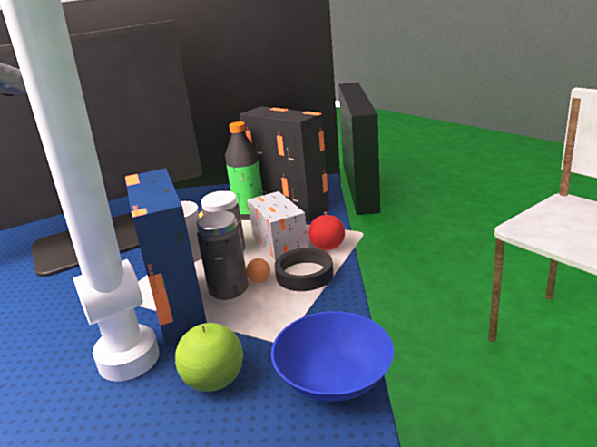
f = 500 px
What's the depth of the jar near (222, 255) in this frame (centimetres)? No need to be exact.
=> 75
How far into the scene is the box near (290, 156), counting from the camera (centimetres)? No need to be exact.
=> 97
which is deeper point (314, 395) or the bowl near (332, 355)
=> bowl near (332, 355)
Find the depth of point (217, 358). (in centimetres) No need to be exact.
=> 59
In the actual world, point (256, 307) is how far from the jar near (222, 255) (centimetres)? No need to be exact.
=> 10
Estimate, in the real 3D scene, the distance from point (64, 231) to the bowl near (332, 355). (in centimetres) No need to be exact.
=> 69
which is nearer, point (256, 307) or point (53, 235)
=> point (256, 307)
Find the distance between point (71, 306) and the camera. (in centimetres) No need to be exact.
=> 82
